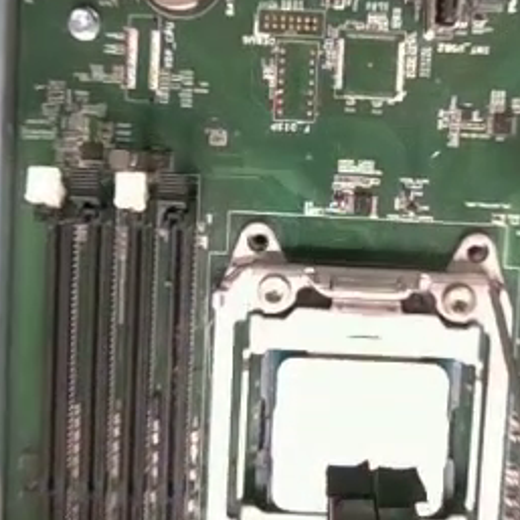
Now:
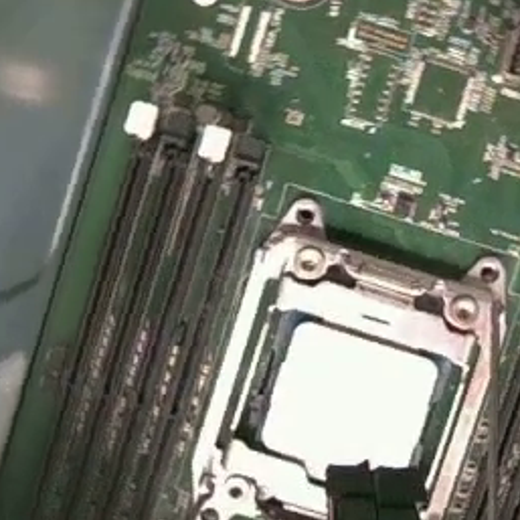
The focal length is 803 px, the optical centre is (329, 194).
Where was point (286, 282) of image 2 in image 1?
[255, 321]
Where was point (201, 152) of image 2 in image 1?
[120, 204]
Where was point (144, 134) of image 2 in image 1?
[53, 200]
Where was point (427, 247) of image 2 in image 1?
[401, 242]
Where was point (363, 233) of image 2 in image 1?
[326, 245]
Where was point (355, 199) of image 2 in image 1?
[308, 209]
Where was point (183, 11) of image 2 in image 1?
[65, 52]
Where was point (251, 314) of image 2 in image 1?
[228, 365]
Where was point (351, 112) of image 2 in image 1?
[278, 115]
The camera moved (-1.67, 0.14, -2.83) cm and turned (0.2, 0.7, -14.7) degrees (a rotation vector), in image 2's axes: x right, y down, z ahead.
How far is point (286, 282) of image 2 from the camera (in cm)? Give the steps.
Same point in image 1: (255, 321)
Lens distortion: small
Corrected for the turn = (255, 321) rotated by (-0.2, -0.7, 14.7) degrees = (215, 300)
Parallax in x = 215 − 286 = -71 px
Pixels from centre = 215 − 329 = -114 px
Depth = (focal length × move right − pixels from centre × move ahead) / parallax = (803 × (-1.67) − (-114) × (-2.83)) / (-71) = (-1341.01 − 322.62) / (-71) = -1663.63 / (-71) = 23.4 cm
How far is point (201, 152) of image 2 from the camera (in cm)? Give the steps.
Same point in image 1: (120, 204)
Lens distortion: small
Corrected for the turn = (120, 204) rotated by (-0.2, -0.7, 14.7) degrees = (114, 152)
Parallax in x = 114 − 201 = -87 px
Pixels from centre = 114 − 329 = -215 px
Depth = (focal length × move right − pixels from centre × move ahead) / parallax = (803 × (-1.67) − (-215) × (-2.83)) / (-87) = (-1341.01 − 608.45) / (-87) = -1949.46 / (-87) = 22.4 cm
